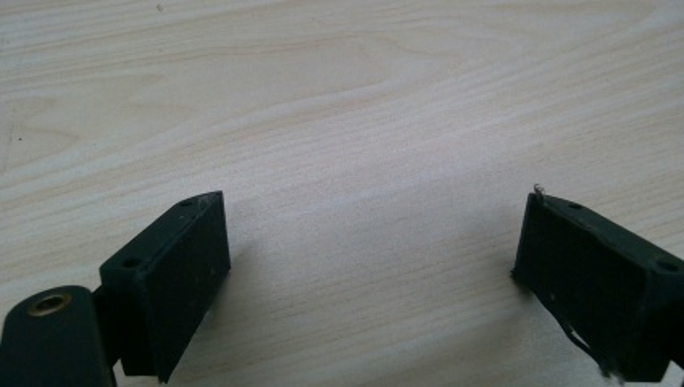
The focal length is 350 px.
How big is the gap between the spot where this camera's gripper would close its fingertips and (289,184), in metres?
0.030

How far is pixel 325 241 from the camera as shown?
10.8cm

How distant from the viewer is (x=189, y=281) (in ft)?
0.245

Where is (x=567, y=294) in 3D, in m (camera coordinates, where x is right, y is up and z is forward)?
(0.048, -0.022, 0.074)

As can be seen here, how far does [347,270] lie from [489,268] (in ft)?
0.138

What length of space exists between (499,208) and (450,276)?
29 millimetres

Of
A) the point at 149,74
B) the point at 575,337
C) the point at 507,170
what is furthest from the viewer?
the point at 149,74

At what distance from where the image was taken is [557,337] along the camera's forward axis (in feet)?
0.309

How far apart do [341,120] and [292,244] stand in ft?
0.167

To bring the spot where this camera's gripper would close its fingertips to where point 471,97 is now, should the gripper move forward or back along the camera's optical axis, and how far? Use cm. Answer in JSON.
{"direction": "forward", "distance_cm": 2.2}

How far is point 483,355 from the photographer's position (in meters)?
0.093

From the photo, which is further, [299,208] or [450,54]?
[450,54]

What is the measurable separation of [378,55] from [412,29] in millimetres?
23

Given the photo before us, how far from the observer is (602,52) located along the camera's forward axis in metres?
0.147

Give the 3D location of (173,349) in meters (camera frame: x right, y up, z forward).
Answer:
(-0.034, -0.031, 0.069)

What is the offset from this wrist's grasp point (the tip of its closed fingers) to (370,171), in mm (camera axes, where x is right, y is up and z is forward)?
(0, 15, 7)

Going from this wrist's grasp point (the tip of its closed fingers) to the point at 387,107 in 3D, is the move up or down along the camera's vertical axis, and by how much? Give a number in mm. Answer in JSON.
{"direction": "up", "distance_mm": 40}

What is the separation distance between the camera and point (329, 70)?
0.143 meters

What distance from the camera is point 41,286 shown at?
0.337 ft

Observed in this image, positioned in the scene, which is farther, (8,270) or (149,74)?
(149,74)

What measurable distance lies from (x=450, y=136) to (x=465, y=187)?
0.022 meters

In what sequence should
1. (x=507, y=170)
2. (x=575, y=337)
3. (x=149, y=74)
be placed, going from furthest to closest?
(x=149, y=74)
(x=507, y=170)
(x=575, y=337)

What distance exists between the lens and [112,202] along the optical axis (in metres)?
0.115

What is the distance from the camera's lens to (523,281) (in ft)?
0.325

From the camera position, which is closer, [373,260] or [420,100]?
[373,260]

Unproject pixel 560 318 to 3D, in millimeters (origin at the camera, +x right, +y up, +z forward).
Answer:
(48, -27, 77)

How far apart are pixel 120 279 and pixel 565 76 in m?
0.164
